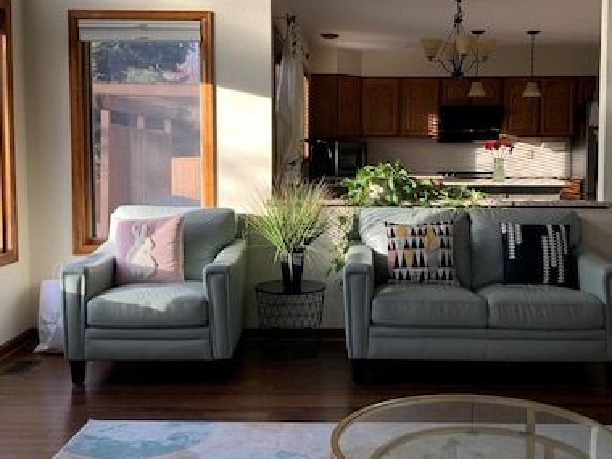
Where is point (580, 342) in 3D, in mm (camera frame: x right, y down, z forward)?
(1401, 576, 3678)

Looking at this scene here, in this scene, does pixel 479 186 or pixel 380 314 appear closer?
pixel 380 314

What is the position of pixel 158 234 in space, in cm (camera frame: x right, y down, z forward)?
(-82, 2, 420)

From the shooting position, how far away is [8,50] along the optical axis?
4448mm

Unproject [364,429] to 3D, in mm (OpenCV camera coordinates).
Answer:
(191, 639, 2378)

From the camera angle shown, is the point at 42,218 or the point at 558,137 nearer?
the point at 42,218

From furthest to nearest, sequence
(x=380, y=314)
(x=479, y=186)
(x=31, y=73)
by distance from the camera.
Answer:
(x=479, y=186), (x=31, y=73), (x=380, y=314)

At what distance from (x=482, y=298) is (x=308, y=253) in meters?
1.30

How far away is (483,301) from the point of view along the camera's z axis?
12.3ft

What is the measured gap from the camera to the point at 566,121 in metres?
8.63

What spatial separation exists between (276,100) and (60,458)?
112 inches

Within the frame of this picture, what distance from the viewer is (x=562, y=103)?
8.62 m

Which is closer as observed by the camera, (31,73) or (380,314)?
(380,314)

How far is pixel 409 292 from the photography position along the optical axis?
3.83 m

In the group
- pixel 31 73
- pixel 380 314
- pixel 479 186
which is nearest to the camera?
pixel 380 314

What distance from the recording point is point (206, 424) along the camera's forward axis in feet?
10.9

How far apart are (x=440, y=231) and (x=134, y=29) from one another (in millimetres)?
2223

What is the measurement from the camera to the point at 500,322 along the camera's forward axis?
3.70m

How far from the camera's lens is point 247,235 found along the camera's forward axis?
183 inches

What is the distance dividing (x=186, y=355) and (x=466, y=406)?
67.2 inches

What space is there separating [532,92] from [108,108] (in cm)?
531

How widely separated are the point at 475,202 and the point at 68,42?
269cm

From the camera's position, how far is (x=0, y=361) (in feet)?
14.3
